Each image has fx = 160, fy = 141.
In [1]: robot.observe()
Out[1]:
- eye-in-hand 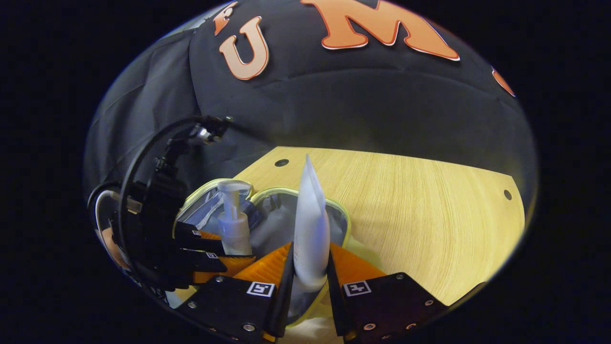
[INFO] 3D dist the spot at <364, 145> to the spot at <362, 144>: 0.007 m
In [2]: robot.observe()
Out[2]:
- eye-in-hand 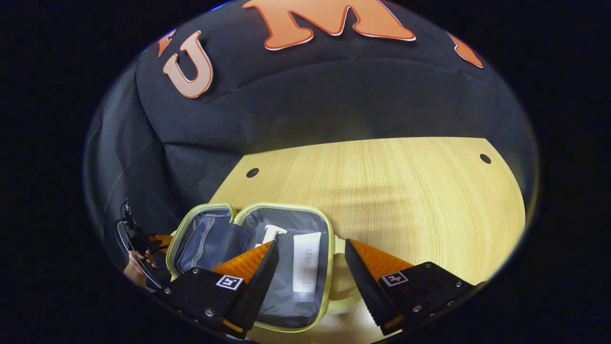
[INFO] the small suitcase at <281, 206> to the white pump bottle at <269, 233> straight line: 0.069 m
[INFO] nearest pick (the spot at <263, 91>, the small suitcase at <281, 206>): The small suitcase at <281, 206>
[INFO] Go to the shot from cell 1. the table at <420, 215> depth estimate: 0.257 m
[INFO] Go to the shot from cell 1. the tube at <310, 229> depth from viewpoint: 0.094 m
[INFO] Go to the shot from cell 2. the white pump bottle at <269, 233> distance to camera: 0.282 m
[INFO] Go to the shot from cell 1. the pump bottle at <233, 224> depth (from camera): 0.176 m
